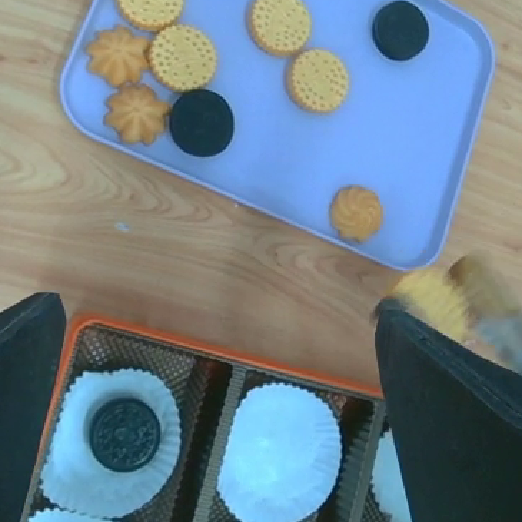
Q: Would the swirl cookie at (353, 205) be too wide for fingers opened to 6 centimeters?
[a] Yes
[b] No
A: b
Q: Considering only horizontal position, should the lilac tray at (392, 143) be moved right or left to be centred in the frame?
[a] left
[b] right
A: a
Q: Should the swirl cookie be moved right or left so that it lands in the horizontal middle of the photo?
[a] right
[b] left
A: b
